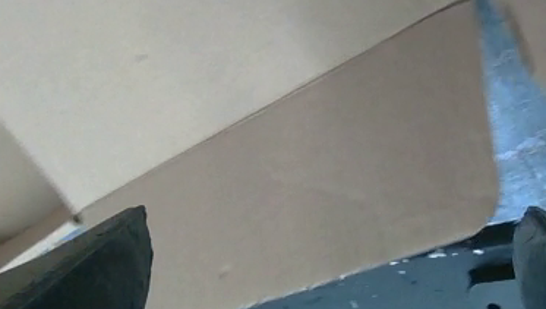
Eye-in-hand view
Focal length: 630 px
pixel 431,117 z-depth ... 8.0 in.
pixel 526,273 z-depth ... 5.3 in.
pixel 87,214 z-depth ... 10.4 in.
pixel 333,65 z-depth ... 8.4 in.
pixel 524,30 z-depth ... 7.7 in.
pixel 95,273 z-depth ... 4.7 in.
